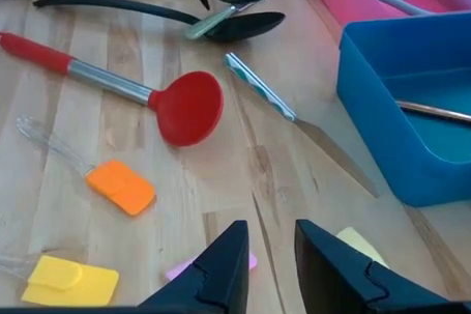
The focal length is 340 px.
### How big is the gap between the gripper tips and the orange handle at (18,46)? Round it.
~0.43 meters

